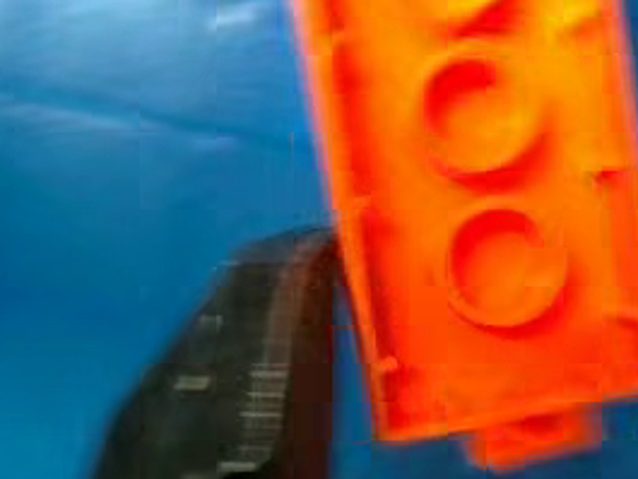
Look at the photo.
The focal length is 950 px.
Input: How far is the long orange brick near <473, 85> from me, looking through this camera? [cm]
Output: It's roughly 9.9 centimetres from the lens.
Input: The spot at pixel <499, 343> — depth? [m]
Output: Around 0.103 metres.
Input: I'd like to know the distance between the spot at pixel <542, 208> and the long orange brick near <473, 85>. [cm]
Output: Straight line: 1.5 centimetres.
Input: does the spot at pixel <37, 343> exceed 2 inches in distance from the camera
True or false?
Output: true
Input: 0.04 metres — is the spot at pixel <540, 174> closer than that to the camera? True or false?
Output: false
